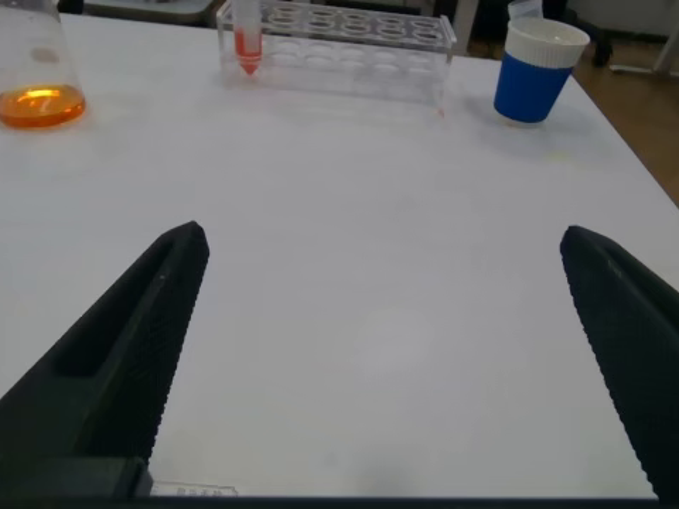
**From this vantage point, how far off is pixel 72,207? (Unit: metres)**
0.343 m

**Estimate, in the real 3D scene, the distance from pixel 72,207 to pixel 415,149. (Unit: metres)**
0.294 m

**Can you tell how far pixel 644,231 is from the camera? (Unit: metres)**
0.374 m

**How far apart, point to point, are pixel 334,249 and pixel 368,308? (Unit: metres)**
0.058 m

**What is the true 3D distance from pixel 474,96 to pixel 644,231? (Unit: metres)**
0.249 m

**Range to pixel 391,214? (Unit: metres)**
0.365 m

